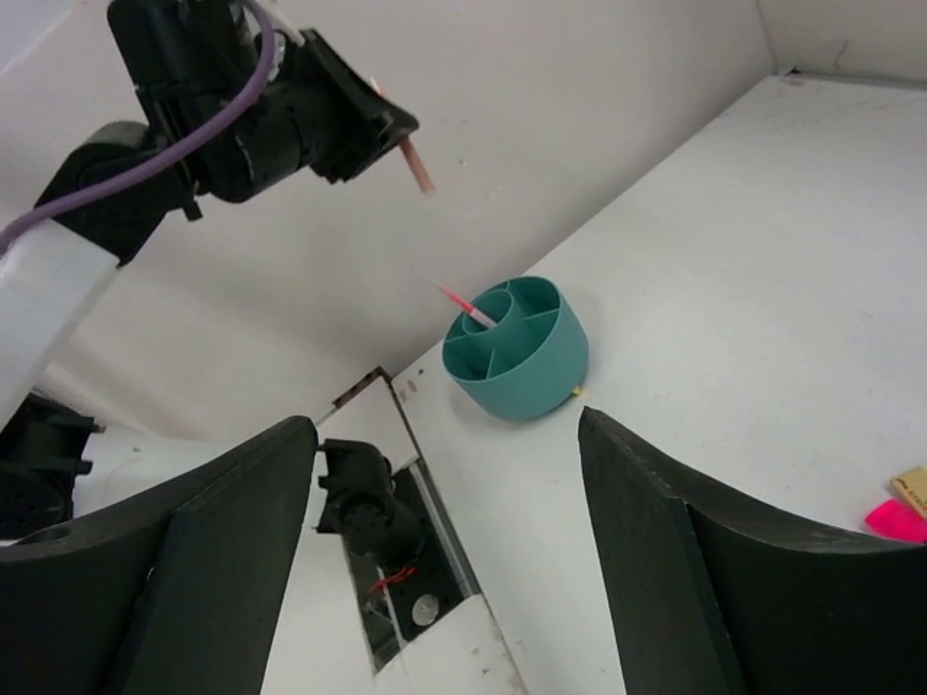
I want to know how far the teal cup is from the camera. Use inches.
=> 21.7
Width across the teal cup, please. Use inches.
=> 5.3
